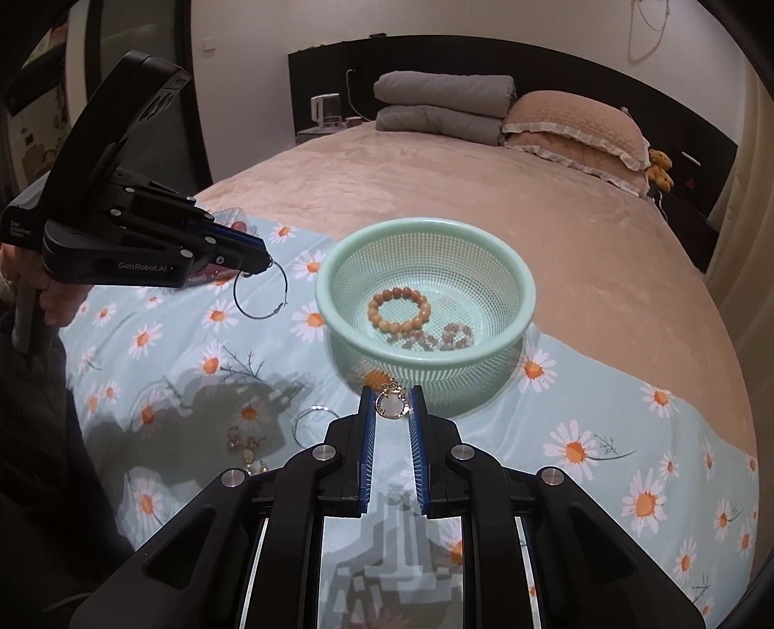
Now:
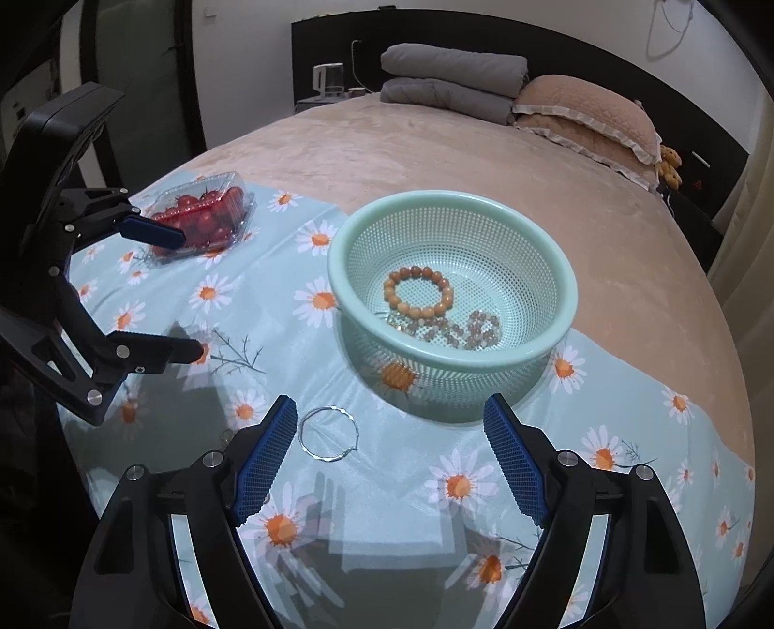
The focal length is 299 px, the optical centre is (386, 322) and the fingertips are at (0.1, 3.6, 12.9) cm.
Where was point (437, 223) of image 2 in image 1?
[415, 247]
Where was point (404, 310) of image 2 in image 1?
[384, 326]
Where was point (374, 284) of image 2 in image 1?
[360, 305]
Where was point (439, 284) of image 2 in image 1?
[418, 302]
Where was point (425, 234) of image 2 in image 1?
[405, 258]
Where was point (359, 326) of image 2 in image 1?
[343, 340]
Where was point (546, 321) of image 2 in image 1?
[507, 324]
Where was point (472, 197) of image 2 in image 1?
[445, 221]
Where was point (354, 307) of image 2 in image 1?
[339, 324]
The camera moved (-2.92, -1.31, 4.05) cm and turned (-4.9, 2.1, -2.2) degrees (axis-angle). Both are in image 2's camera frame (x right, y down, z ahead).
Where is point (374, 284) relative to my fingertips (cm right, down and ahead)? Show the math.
Match in image 1: (360, 305)
Lens distortion: small
Corrected for the turn = (360, 305) rotated by (4.9, -2.1, 2.2) degrees = (350, 278)
Parallax in x = 350 - 374 = -24 px
Pixels from centre = 350 - 386 = -36 px
Depth = (focal length * move right - pixels from centre * move ahead) / parallax = (299 * (-2.92) - (-36) * 4.05) / (-24) = (-873.08 - (-145.8)) / (-24) = -727.28 / (-24) = 30.3 cm
Right of the camera = (x - centre x) * depth / focal length = (374 - 386) * 30.3 / 299 = -1.2 cm
Down from the camera = (y - centre y) * depth / focal length = (284 - 322) * 30.3 / 299 = -3.9 cm
From the fingertips = (right, down, depth) - fingertips = (-1.2, -3.9, 30.3) - (0.1, 3.6, 12.9) = (-1.3, -7.5, 17.4) cm
Between the fingers? no
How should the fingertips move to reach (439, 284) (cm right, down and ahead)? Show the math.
Match in image 1: (418, 302)
Lens distortion: small
Corrected for the turn = (418, 302) rotated by (4.9, -2.1, 2.2) degrees = (408, 277)
Parallax in x = 408 - 439 = -31 px
Pixels from centre = 408 - 386 = 22 px
Depth = (focal length * move right - pixels from centre * move ahead) / parallax = (299 * (-2.92) - 22 * 4.05) / (-31) = (-873.08 - 89.1) / (-31) = -962.18 / (-31) = 31.0 cm
Right of the camera = (x - centre x) * depth / focal length = (439 - 386) * 31.0 / 299 = 5.5 cm
Down from the camera = (y - centre y) * depth / focal length = (284 - 322) * 31.0 / 299 = -3.9 cm
From the fingertips = (right, down, depth) - fingertips = (5.5, -3.9, 31.0) - (0.1, 3.6, 12.9) = (5.4, -7.5, 18.1) cm
Between the fingers? no
